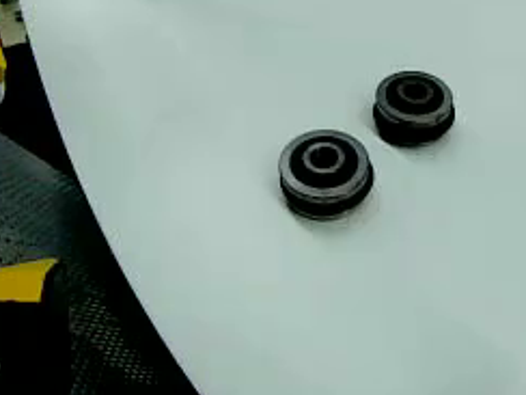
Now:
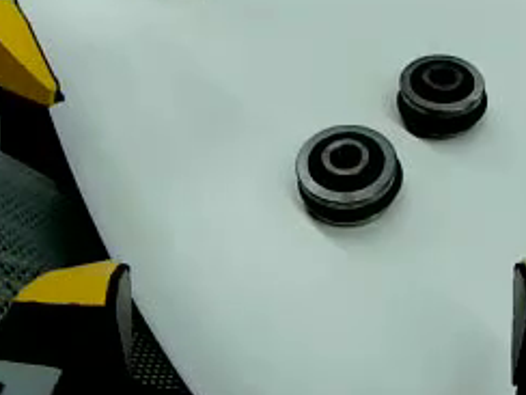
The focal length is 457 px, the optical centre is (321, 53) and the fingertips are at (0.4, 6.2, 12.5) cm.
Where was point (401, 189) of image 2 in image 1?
[372, 189]
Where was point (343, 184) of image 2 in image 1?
[321, 182]
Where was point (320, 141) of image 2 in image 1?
[301, 143]
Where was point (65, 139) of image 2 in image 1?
[62, 126]
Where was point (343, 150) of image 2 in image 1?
[322, 151]
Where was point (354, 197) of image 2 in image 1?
[330, 193]
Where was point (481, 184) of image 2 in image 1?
[453, 188]
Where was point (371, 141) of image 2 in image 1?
[347, 145]
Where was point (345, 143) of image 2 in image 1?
[324, 145]
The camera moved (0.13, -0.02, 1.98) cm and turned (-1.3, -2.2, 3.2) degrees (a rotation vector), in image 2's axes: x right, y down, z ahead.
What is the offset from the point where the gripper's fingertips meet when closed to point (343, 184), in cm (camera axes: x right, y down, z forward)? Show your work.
In image 1: (321, 182)
Lens distortion: small
Without the rotation = (321, 182) rotated by (1.3, 2.2, -3.2) degrees = (345, 170)
Disparity in y = 170 − 184 = -14 px
Pixels from centre = 170 − 53 = 117 px
Depth = (focal length × move down − pixels from centre × move ahead) ÷ disparity = (457 × (-0.02) − 117 × 1.98) ÷ (-14) = (-9.14 − 231.66) ÷ (-14) = -240.8 ÷ (-14) = 17.2 cm
Right of the camera ≈ 0.9 cm
Down from the camera ≈ 5.1 cm
From the fingertips = (right, down, depth) − fingertips = (0.9, 5.1, 17.2) − (0.4, 6.2, 12.5) = (0.5, -1.1, 4.7) cm
Between the fingers? no
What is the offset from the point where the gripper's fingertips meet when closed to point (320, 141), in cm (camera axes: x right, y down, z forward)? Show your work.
In image 1: (301, 143)
Lens distortion: small
Without the rotation = (301, 143) rotated by (1.3, 2.2, -3.2) degrees = (323, 133)
Disparity in y = 133 − 141 = -8 px, too small to triangulate
Estimated depth ≈ 19.3 cm
Right of the camera = (x − centre x) × depth ÷ focal length = (320 − 321) × 19.3 ÷ 457 = 0.0 cm
Down from the camera = (y − centre y) × depth ÷ focal length = (141 − 53) × 19.3 ÷ 457 = 3.7 cm
From the fingertips = (right, down, depth) − fingertips = (0.0, 3.7, 19.3) − (0.4, 6.2, 12.5) = (-0.4, -2.5, 6.8) cm
Between the fingers? no
